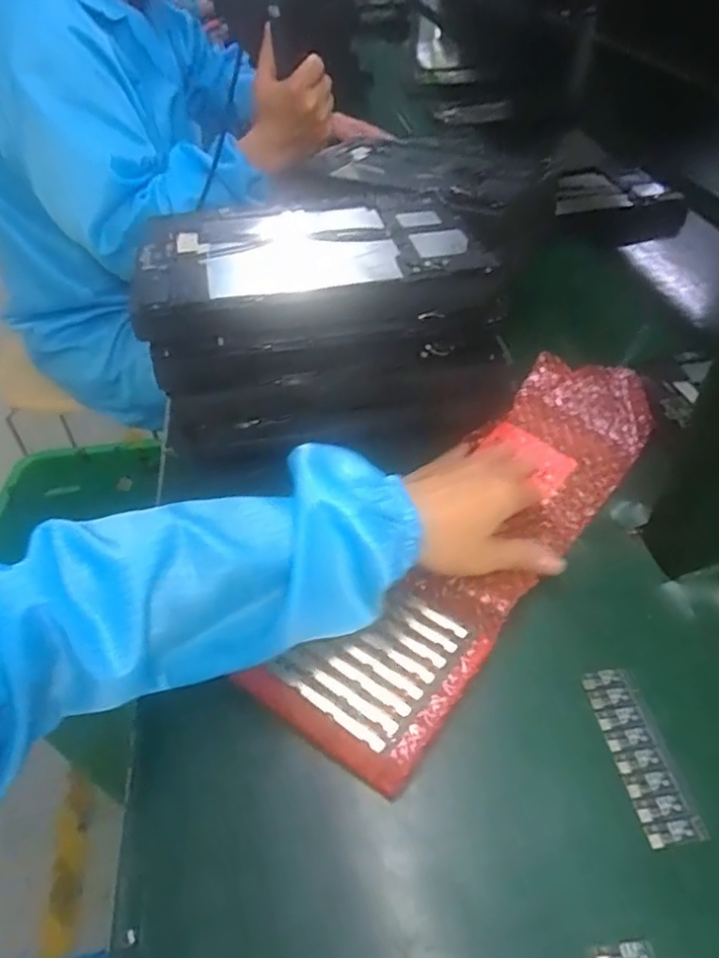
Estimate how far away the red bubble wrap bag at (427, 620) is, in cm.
45.0
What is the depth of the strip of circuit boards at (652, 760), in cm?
34.6
